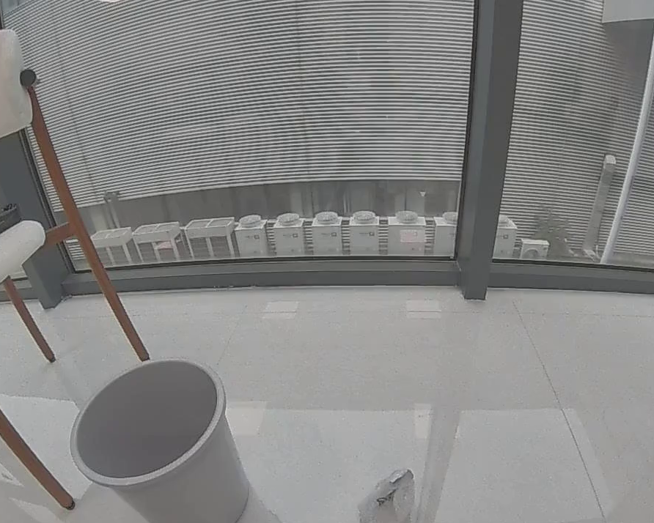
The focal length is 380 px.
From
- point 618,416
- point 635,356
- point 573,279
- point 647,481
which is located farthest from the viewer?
point 573,279

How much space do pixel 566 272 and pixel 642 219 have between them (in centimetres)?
33.2

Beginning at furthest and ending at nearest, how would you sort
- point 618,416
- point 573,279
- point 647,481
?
point 573,279, point 618,416, point 647,481

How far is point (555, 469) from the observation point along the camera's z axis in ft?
1.77

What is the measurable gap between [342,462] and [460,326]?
0.51 metres

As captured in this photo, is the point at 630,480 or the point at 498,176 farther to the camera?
the point at 498,176

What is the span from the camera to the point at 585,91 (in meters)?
0.89

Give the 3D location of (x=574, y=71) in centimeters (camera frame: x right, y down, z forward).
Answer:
(63.7, -54.9, 87.8)

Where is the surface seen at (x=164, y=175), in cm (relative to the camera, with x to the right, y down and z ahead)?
(-51.0, -28.2, 118.8)

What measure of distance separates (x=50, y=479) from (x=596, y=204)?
1.53 m

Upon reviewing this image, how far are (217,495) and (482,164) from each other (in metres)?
0.90

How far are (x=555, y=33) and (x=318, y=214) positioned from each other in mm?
840

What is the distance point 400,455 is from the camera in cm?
62.1

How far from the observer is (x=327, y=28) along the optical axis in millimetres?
952

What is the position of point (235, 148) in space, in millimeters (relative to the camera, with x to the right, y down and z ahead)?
(-268, -335, 1128)

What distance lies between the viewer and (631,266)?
1084mm

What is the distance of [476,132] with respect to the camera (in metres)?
0.94

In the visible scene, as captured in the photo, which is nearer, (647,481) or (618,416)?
(647,481)

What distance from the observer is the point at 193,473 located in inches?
17.19

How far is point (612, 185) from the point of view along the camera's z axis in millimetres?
990

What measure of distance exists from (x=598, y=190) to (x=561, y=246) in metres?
0.21

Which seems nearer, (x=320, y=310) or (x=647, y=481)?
(x=647, y=481)

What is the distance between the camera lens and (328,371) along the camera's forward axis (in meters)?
0.85
